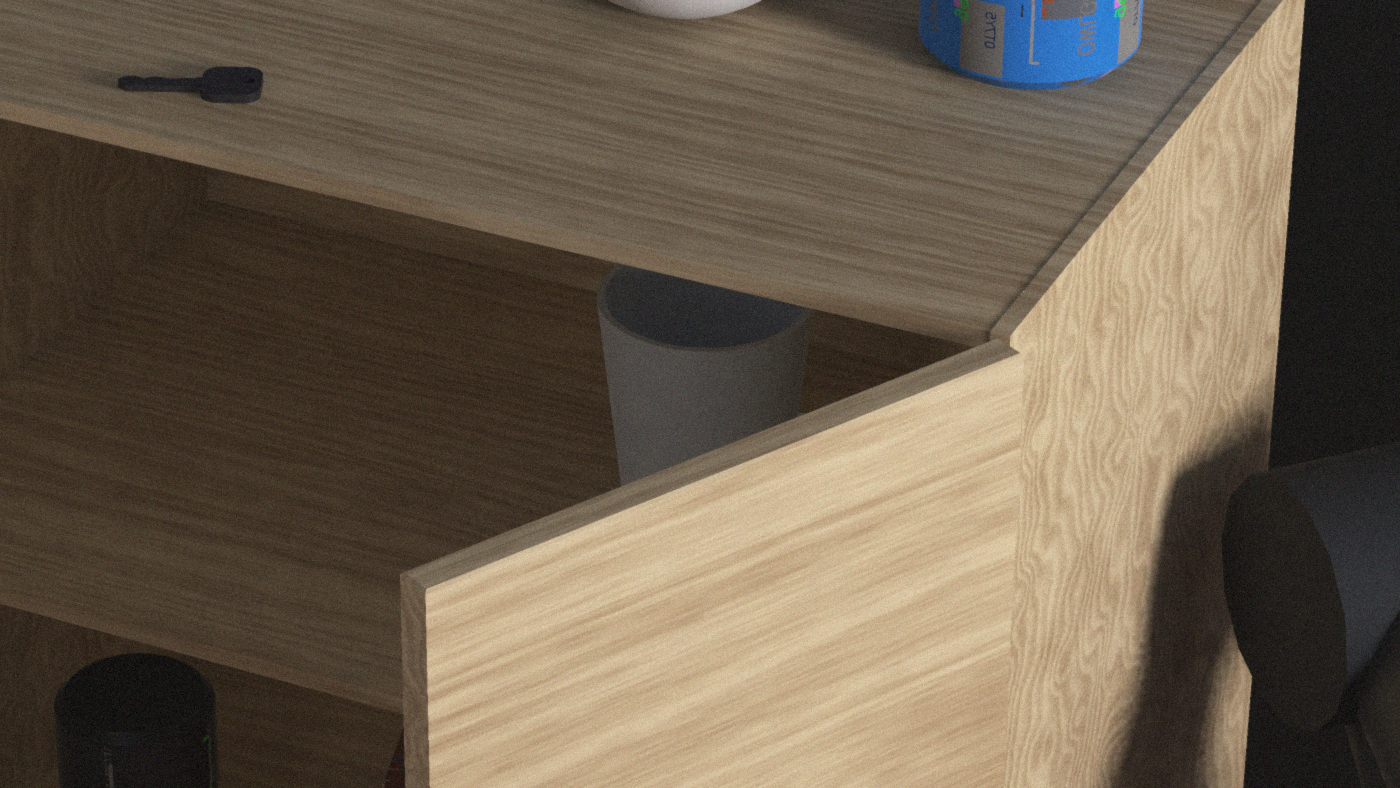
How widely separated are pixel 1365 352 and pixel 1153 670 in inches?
13.16

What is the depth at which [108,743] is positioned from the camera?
81.15 inches

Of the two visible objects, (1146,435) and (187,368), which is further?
(187,368)

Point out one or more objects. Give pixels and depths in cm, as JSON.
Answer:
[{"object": "key", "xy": [208, 85], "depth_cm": 186.6}]

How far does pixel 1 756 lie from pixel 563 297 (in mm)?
313

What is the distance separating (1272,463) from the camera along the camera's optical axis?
234.4 cm

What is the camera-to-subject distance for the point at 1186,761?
206.4 cm

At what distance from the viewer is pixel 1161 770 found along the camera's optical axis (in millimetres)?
2031

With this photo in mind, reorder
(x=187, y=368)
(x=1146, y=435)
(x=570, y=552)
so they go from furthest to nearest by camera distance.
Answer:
(x=187, y=368) > (x=1146, y=435) > (x=570, y=552)

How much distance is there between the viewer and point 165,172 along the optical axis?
220.7cm

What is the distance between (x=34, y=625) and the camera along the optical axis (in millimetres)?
2189

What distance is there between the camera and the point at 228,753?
226.2cm

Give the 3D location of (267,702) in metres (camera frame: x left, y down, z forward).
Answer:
(0.195, 0.139, 2.297)

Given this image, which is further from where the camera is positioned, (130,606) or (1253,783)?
(1253,783)

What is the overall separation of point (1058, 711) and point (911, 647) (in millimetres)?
152

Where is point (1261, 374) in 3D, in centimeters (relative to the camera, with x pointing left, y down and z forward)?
(-22.5, -0.8, 203.7)

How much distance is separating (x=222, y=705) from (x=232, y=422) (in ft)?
0.805

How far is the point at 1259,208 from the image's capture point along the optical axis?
1.977 m
